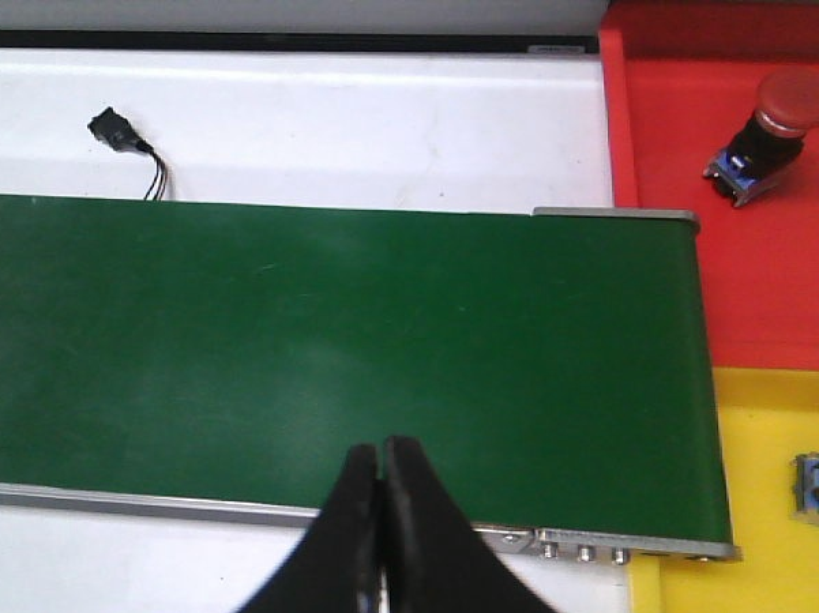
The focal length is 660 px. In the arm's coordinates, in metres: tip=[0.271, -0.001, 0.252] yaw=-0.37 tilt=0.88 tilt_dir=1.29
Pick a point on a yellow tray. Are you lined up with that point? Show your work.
Yellow tray: at (754, 605)
Spot straight below the gripper: (437, 600)
Offset right in the image: about 0.142 m
Offset up in the image: about 0.000 m
Image right, in the arm's axes = (cos(yaw), sin(yaw)) = (cos(-0.37), sin(-0.37)) = (0.932, -0.362)
Image up, in the arm's axes = (-sin(yaw), cos(yaw)) = (0.362, 0.932)
Move = offset right * image right + offset up * image up = 0.142 * (0.932, -0.362) + 0.000 * (0.362, 0.932) = (0.132, -0.051) m
Target = tip + move = (0.271, -0.001) + (0.132, -0.051) = (0.403, -0.052) m
Length of the move = sqrt(0.132^2 + (-0.051)^2) = 0.142 m
Lined up (within 0.02 m)? 0.142 >= 0.02, so no
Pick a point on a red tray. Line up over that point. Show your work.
Red tray: at (687, 64)
Spot straight below the gripper: (437, 600)
Offset right in the image: about 0.184 m
Offset up in the image: about 0.325 m
Image right, in the arm's axes = (cos(yaw), sin(yaw)) = (cos(-0.37), sin(-0.37)) = (0.932, -0.362)
Image up, in the arm's axes = (-sin(yaw), cos(yaw)) = (0.362, 0.932)
Move = offset right * image right + offset up * image up = 0.184 * (0.932, -0.362) + 0.325 * (0.362, 0.932) = (0.289, 0.236) m
Target = tip + move = (0.271, -0.001) + (0.289, 0.236) = (0.560, 0.235) m
Length of the move = sqrt(0.289^2 + 0.236^2) = 0.373 m
Lined up to begin with (within 0.02 m)? 0.373 >= 0.02, so no
